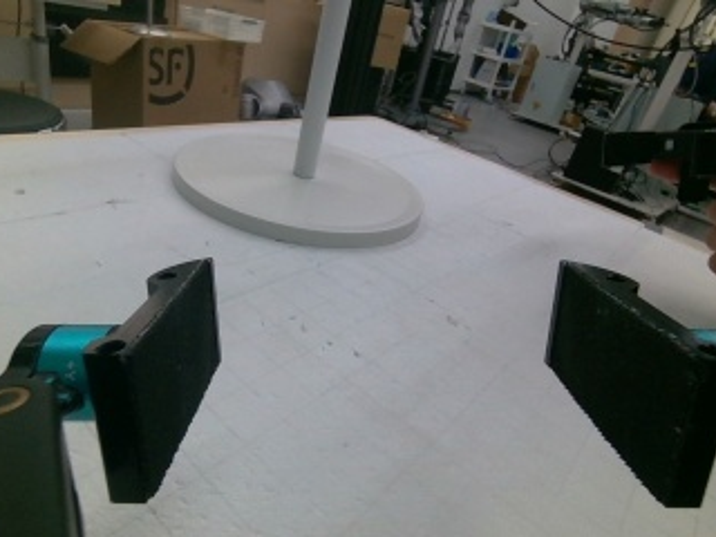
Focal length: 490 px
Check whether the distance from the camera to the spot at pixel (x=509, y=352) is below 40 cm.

Yes.

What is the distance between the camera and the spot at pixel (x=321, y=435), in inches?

About 7.7 in from the camera.

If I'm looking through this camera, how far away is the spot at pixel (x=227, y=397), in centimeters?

It's 19.9 cm away.

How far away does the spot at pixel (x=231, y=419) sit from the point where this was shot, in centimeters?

About 19.0 cm from the camera.

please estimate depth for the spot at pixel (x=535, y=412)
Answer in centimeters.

Its depth is about 23.8 cm.

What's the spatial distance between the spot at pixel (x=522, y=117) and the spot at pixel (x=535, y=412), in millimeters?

Somewhere around 4897 mm.

